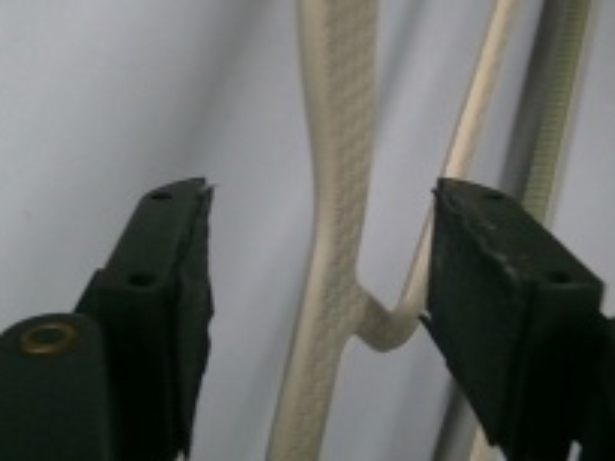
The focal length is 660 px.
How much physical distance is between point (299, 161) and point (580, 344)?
114 mm

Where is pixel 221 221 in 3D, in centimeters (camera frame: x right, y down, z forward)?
(-2.3, -0.2, 17.7)

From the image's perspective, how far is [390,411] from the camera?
164mm

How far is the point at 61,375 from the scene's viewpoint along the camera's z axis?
6.8 centimetres

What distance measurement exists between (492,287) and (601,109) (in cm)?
13.1

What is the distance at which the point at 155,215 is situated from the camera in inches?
3.87

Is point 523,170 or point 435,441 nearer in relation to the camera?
point 435,441

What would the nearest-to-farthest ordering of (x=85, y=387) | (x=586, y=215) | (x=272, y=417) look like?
(x=85, y=387)
(x=272, y=417)
(x=586, y=215)

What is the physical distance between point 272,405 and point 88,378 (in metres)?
0.100

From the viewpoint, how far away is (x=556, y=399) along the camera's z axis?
8.2cm

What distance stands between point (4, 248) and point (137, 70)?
6.3 cm

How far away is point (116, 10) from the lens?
196 millimetres

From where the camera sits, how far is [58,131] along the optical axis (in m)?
0.183

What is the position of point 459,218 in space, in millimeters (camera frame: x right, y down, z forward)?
(22, -2, 98)

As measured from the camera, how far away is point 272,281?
0.172 m

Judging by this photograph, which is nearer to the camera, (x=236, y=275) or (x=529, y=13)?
(x=236, y=275)

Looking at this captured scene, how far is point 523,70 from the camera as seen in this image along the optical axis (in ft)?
0.644

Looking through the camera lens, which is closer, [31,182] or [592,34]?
[31,182]

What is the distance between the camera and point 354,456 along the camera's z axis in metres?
0.159

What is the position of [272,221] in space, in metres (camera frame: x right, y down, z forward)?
(-0.010, -0.002, 0.178)

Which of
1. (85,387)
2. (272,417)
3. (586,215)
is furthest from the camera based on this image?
(586,215)

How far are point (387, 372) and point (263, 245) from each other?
46 millimetres
